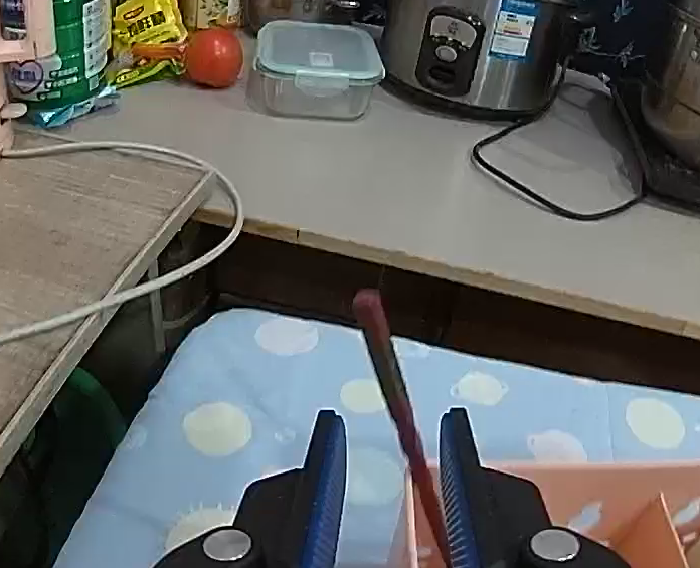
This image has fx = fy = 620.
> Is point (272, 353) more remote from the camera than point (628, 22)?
Nope.
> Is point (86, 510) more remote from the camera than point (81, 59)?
Nope.
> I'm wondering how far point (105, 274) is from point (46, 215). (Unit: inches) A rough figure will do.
4
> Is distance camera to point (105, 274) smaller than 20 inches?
Yep.
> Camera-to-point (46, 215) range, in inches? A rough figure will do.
18
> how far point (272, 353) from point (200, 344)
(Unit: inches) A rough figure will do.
2
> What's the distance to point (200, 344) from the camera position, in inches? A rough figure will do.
18
